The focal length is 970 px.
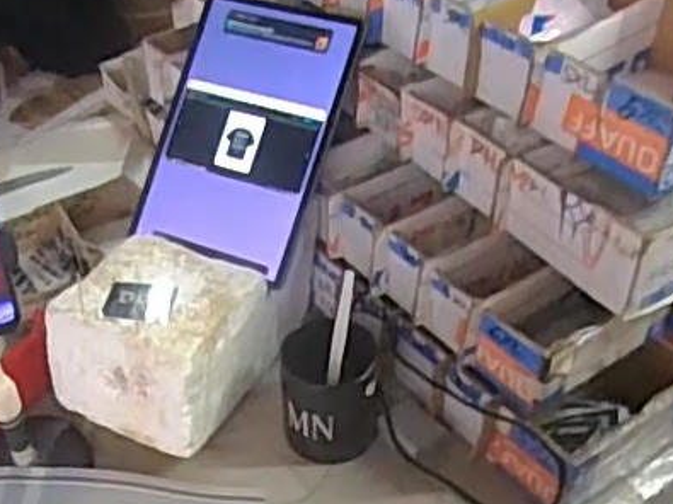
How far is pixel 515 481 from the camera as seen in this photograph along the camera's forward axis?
0.807 meters

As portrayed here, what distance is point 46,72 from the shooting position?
146.2 cm

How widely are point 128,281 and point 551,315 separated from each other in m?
0.362

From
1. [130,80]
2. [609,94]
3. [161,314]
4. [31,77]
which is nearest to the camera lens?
[609,94]

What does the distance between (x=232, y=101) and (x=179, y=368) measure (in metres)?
0.277

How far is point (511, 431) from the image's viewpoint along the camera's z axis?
0.790m

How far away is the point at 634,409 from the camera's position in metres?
0.814

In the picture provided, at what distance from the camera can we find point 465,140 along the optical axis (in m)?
0.805

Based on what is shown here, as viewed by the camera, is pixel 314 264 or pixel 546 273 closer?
pixel 546 273

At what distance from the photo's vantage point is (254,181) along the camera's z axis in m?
0.887

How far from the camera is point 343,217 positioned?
2.866ft

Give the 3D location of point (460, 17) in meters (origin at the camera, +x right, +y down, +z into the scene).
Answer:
(0.101, -0.191, 0.798)

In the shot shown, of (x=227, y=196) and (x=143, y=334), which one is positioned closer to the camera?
(x=143, y=334)

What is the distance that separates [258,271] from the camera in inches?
33.57

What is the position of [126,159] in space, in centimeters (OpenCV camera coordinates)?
(-27.5, -12.2, 124.8)

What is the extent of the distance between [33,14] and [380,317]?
3.022 ft

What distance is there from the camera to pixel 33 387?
84.8cm

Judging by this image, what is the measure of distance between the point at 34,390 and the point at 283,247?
0.257 meters

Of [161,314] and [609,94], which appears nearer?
[609,94]

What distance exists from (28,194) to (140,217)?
35.2 centimetres

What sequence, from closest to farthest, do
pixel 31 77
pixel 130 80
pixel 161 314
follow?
pixel 161 314 → pixel 130 80 → pixel 31 77

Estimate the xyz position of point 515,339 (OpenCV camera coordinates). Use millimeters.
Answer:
(134, 66, 741)

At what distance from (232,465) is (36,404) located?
18.4cm
